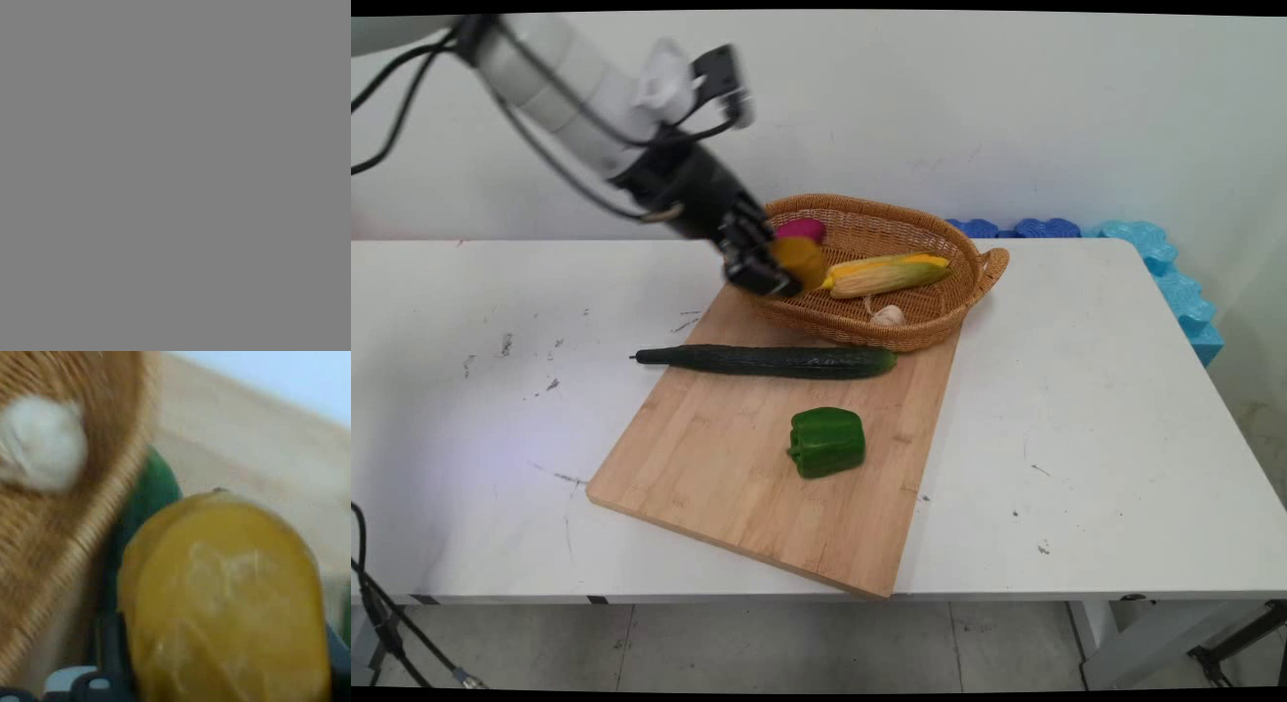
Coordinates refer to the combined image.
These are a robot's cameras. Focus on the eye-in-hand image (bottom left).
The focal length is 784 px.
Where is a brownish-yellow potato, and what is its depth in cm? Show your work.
Pixel: (228, 629)
Opposite edges: (125, 637), (325, 628)
Apparent size = √((325 − 125)² + (637 − 628)²) = 200 px
True size ≈ 4.1 cm
Depth = focal length × true size ÷ apparent size = 784 × 4.1 ÷ 200 = 16.1 cm
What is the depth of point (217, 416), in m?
0.43
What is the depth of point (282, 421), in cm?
42.7
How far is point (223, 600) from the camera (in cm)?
15.8
